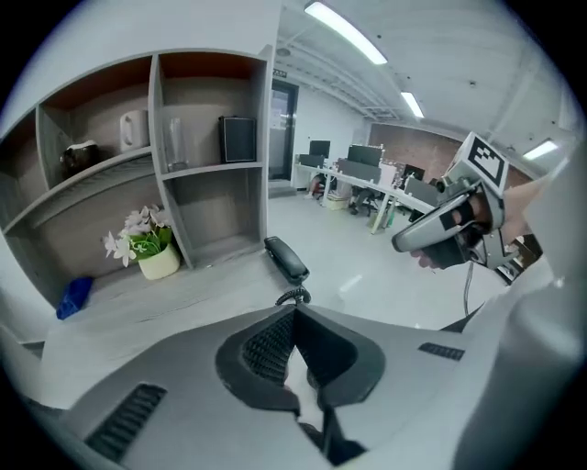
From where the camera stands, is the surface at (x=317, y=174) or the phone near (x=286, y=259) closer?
The phone near (x=286, y=259) is closer.
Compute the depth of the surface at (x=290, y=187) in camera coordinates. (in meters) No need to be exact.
Around 3.15 m.
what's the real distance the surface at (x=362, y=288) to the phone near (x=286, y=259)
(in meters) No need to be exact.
Somewhere around 1.11 m.
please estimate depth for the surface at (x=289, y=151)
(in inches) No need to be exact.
Maybe 121 in.
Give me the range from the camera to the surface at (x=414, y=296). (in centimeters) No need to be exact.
Somewhere near 106 cm.
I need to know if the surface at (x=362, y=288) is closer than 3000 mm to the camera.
Yes.
